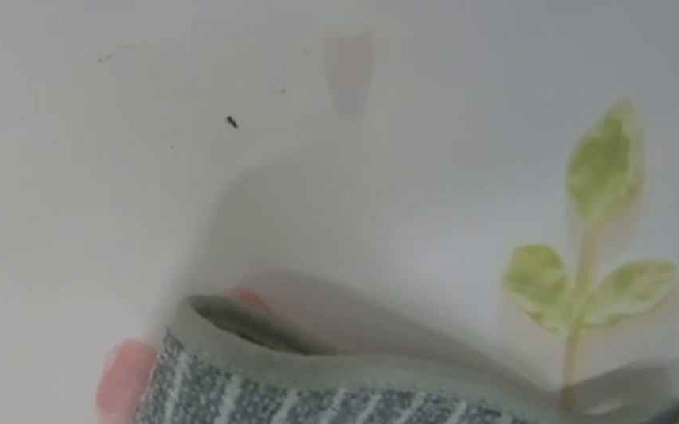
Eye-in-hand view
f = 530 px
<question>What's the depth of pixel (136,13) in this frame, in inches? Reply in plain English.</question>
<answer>Judging by eye, pixel (136,13) is 5.7 inches from the camera.</answer>
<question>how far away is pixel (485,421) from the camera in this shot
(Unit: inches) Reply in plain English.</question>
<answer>Pixel (485,421) is at a depth of 6.2 inches.</answer>
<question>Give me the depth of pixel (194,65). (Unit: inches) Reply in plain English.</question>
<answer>Pixel (194,65) is at a depth of 5.8 inches.</answer>
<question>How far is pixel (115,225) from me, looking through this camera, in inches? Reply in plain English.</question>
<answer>Measured from the camera, pixel (115,225) is 5.8 inches away.</answer>
